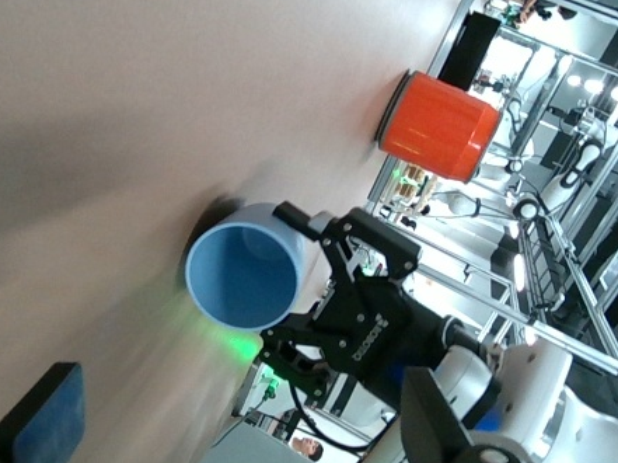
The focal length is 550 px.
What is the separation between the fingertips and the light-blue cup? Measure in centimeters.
approx. 29.0 cm
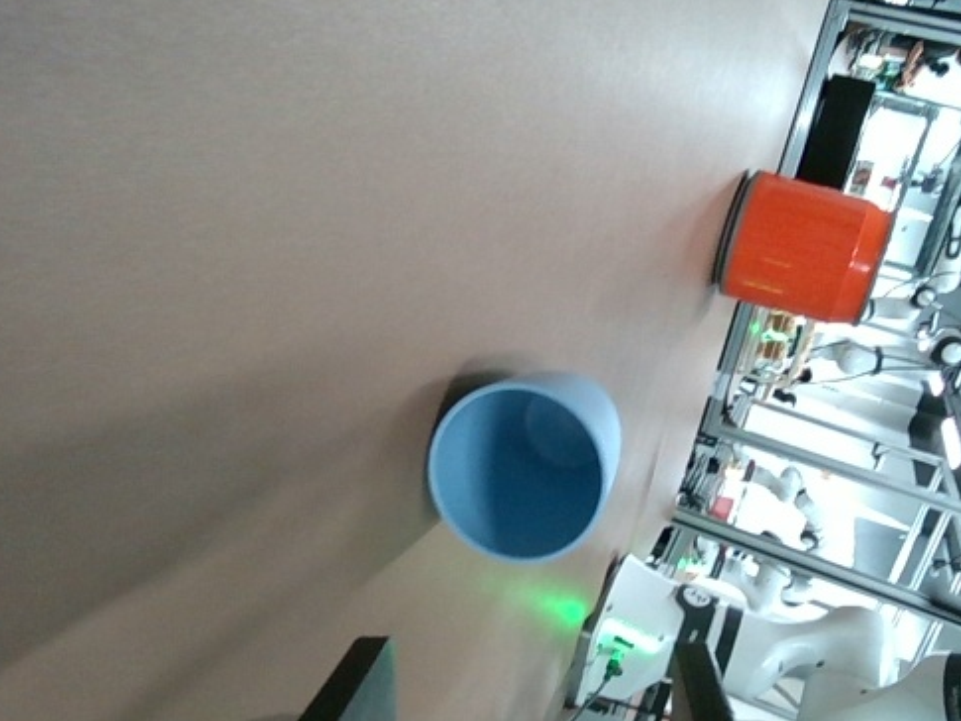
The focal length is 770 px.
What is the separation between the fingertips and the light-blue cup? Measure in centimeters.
approx. 23.2 cm
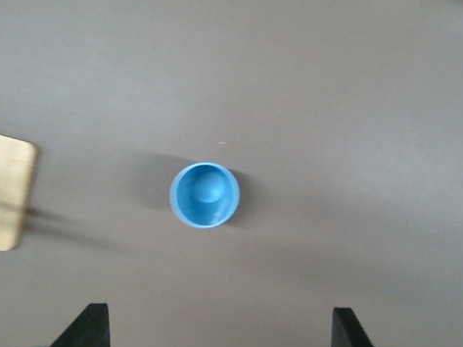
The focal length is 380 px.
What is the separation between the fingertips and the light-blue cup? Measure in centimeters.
approx. 39.7 cm
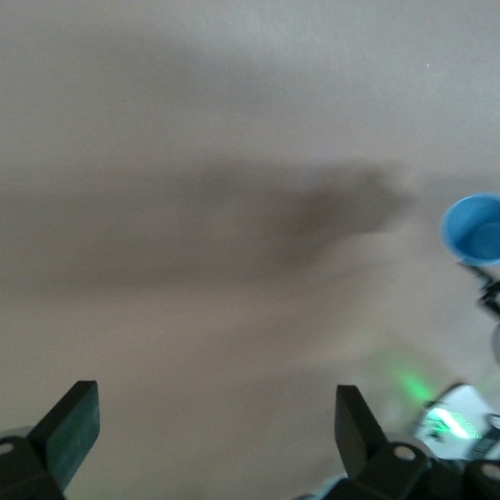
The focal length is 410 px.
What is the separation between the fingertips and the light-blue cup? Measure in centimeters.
approx. 44.8 cm
